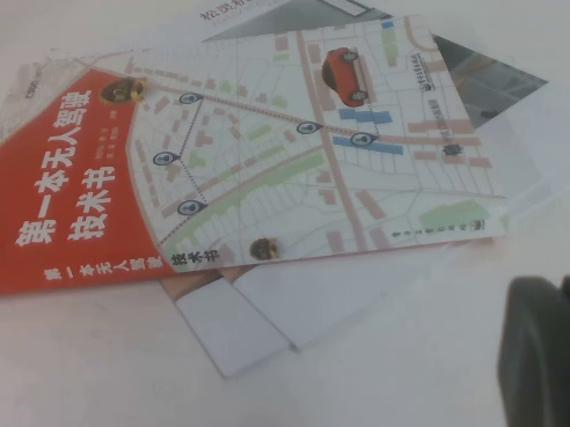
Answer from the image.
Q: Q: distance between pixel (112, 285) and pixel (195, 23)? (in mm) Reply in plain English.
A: The 3D distance between pixel (112, 285) and pixel (195, 23) comes to 245 millimetres.
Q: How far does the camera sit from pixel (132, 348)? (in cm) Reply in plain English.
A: Pixel (132, 348) sits 28.5 centimetres from the camera.
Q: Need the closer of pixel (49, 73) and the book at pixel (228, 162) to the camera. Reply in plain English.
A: Comparing pixel (49, 73) with the book at pixel (228, 162), the nearer to the camera is the book at pixel (228, 162).
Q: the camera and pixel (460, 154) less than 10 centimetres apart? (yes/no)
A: no
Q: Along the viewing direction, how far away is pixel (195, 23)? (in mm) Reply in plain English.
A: Along the camera's viewing axis, pixel (195, 23) is 492 millimetres out.
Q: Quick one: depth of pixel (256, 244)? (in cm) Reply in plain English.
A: The camera sees pixel (256, 244) at a depth of 30.0 centimetres.
